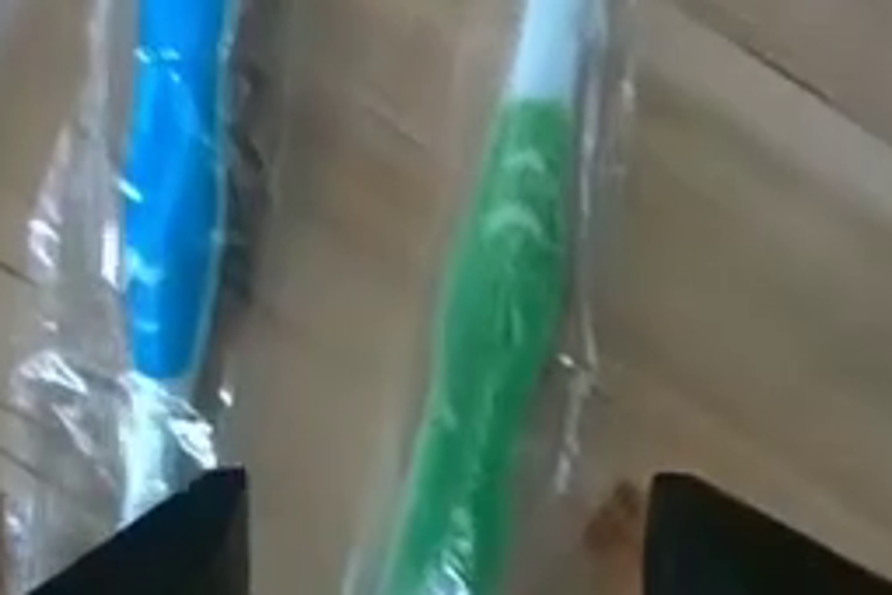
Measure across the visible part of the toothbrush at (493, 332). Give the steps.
Real span ≈ 1.3 cm
Edges: (438, 320), (554, 347)
Span in pixels = √((554 - 438)² + (347 - 320)²) = 119 px
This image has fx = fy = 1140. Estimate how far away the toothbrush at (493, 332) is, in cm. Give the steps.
Distance = focal length × real span / span in pixels = 1140 × 1.3 / 119 = 12.5 cm
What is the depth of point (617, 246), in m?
0.122
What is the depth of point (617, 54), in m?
0.118
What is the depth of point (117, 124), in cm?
12.7
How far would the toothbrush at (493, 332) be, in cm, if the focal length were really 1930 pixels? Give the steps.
Distance = focal length × real span / span in pixels = 1930 × 1.3 / 119 = 21.1 cm
